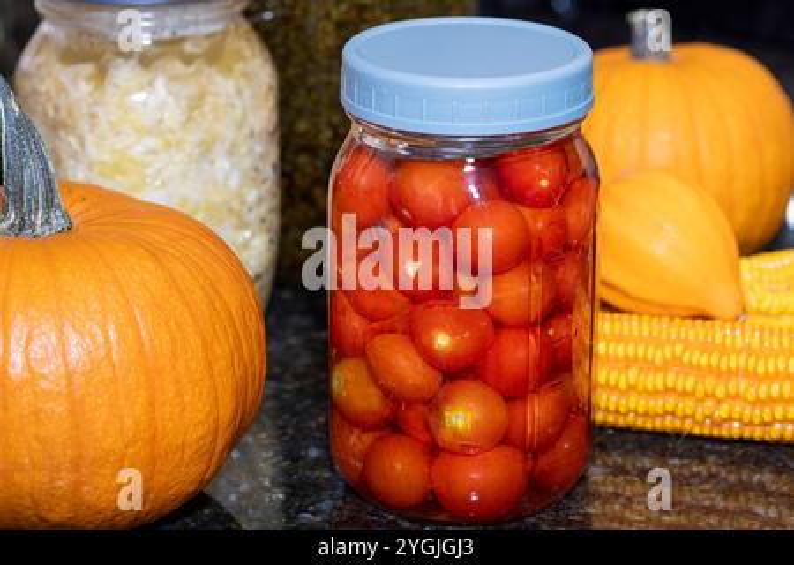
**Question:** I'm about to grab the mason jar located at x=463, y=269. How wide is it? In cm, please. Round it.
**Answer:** Approximately 10 cm.

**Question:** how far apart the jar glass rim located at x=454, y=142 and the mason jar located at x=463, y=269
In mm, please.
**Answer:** Approximately 47 mm.

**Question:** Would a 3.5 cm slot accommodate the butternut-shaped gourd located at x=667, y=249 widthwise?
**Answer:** No.

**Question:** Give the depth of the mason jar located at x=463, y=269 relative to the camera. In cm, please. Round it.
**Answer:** Approximately 88 cm.

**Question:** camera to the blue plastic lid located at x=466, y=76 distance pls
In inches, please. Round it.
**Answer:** Approximately 34 in.

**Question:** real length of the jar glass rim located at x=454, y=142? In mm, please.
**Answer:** Approximately 81 mm.

